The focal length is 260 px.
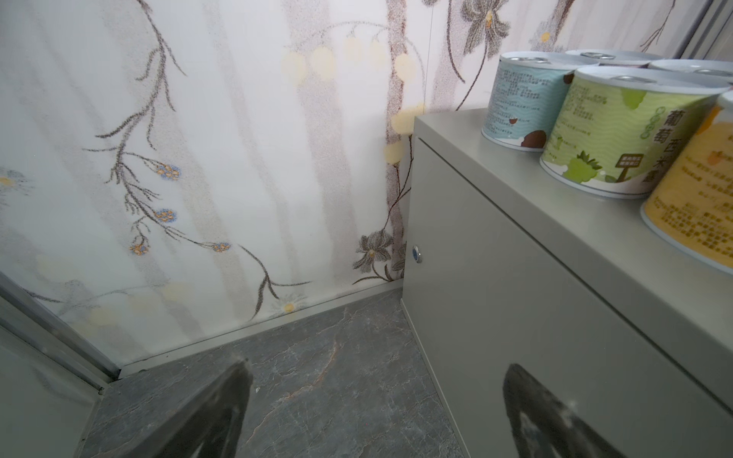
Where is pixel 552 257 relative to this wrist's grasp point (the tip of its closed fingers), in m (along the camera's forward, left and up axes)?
(0.066, -0.112, 0.032)

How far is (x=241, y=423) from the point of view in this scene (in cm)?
9.0

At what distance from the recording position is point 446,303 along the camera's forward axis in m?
0.323

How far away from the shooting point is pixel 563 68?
0.191 m

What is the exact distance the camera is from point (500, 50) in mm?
412

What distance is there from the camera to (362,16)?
1.052ft

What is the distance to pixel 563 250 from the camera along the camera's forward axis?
0.151m

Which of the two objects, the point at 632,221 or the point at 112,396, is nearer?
the point at 632,221

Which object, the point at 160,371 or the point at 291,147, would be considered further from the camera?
the point at 160,371

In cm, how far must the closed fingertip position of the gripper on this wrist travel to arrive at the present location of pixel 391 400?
36.3

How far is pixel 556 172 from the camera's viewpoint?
190mm

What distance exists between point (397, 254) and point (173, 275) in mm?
407

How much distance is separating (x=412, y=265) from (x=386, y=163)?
0.169m

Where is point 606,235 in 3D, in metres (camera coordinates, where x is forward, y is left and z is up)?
(0.143, -0.129, -0.005)

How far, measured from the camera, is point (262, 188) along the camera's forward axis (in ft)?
1.270

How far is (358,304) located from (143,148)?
406mm

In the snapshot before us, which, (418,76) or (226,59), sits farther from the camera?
(418,76)

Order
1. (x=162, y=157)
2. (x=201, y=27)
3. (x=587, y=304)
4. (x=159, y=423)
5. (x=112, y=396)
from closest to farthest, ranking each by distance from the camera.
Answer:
(x=587, y=304)
(x=201, y=27)
(x=162, y=157)
(x=159, y=423)
(x=112, y=396)

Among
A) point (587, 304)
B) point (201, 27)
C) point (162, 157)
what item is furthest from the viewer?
point (162, 157)

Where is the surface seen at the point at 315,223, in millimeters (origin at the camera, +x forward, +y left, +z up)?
(455, 105, 3)

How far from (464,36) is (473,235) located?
309 millimetres

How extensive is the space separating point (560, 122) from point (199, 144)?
38.9 centimetres

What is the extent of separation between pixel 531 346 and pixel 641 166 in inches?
5.24

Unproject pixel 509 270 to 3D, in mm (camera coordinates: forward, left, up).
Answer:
(200, -106, -33)

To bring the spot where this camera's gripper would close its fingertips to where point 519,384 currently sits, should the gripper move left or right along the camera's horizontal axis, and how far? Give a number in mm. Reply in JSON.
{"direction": "right", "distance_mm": 48}

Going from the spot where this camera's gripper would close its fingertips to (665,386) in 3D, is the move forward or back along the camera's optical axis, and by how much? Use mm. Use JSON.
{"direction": "forward", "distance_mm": 21}

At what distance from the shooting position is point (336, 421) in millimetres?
374
